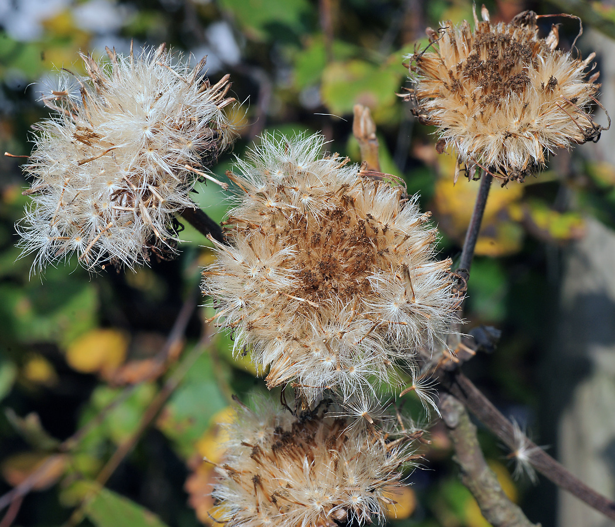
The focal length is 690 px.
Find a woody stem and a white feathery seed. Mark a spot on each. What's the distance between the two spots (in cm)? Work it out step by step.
Woody stem: at (475, 222), depth ≈ 10.9 cm
White feathery seed: at (327, 271), depth ≈ 9.8 cm
Gap across the image ≈ 2.5 cm
Depth gap = 10.9 − 9.8 = 1.1 cm
Total distance = √(gap across the image² + depth gap²) = √(2.5² + 1.1²) = 2.7 cm
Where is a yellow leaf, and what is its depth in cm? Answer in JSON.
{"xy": [98, 351], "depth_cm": 21.4}
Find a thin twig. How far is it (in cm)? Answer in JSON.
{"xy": [478, 468], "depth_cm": 11.8}
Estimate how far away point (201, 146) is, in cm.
10.1
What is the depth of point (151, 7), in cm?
24.9
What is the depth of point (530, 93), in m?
0.100
